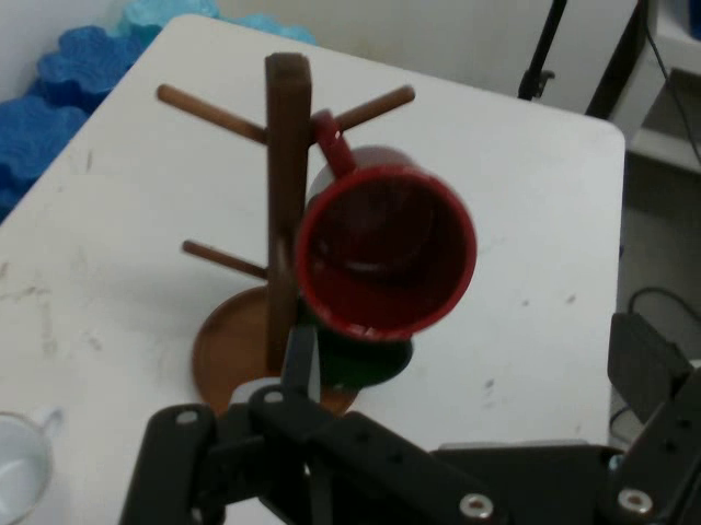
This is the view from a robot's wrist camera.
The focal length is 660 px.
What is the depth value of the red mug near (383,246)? approximately 44.5 centimetres
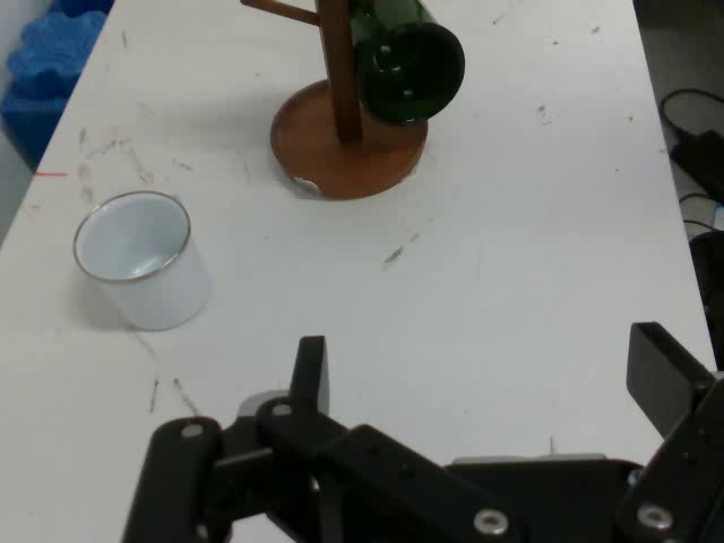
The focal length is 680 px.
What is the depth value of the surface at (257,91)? approximately 69.6 centimetres
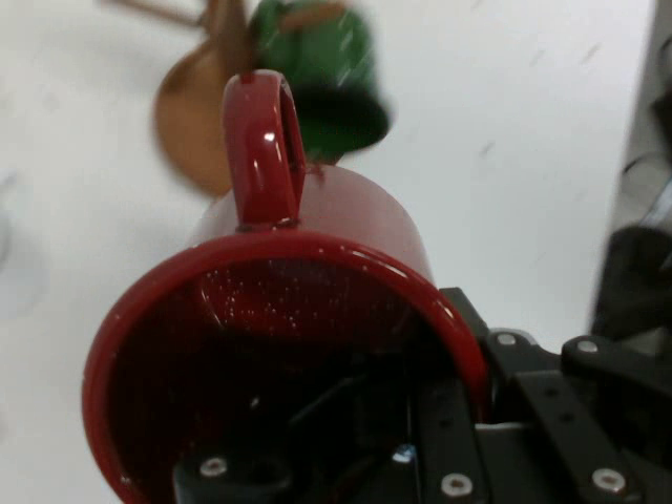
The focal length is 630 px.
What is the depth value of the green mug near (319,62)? approximately 36.6 centimetres
